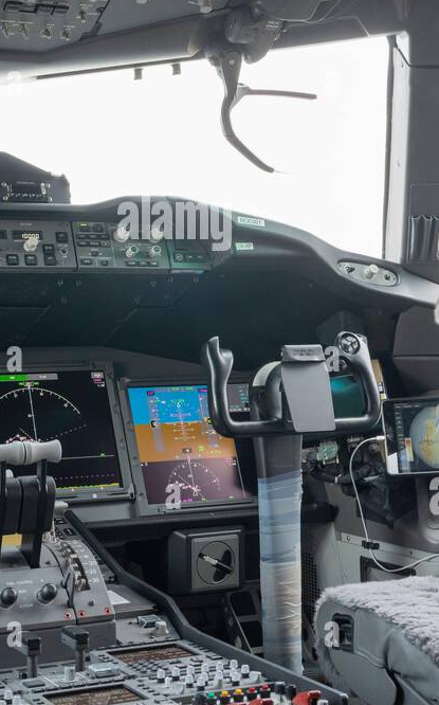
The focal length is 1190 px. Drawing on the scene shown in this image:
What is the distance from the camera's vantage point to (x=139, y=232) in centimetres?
301

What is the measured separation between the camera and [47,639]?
2481mm

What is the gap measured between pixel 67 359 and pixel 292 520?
3.40ft

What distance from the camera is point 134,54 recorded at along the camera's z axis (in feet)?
11.4

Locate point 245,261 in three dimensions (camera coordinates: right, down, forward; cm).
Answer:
(7, -24, 310)

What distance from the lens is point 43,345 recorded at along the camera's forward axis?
3.31 m

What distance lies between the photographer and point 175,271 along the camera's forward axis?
3.05 meters

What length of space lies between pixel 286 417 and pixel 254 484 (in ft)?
3.03

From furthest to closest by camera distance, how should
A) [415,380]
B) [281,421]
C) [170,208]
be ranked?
[415,380] > [170,208] > [281,421]

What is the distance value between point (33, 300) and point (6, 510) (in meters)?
0.73

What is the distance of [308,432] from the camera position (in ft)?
8.15

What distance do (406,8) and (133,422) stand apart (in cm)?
153

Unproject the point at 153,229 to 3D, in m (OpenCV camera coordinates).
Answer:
(-0.17, -0.32, 3.02)

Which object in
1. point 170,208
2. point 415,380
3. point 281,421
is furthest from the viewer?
point 415,380

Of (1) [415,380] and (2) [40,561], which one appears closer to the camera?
(2) [40,561]

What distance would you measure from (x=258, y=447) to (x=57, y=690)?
2.17ft

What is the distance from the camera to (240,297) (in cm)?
335

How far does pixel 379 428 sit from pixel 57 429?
87 cm

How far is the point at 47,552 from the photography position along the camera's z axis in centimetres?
265

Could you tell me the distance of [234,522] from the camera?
10.9 ft

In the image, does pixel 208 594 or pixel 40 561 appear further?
pixel 208 594

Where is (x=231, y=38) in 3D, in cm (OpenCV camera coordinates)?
(3, -91, 340)

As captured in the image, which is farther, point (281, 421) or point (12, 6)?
point (12, 6)
